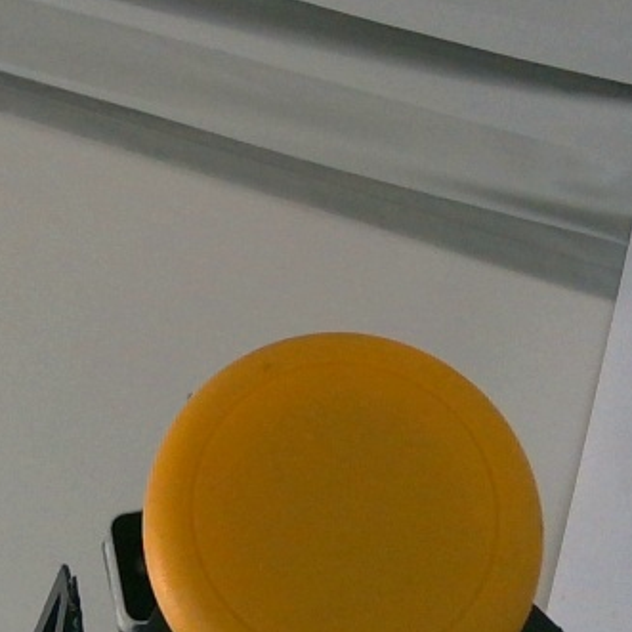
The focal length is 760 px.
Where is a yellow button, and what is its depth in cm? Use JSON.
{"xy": [344, 524], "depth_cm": 6.9}
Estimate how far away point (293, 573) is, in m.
0.07
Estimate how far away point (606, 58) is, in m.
0.56
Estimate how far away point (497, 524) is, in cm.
6.9
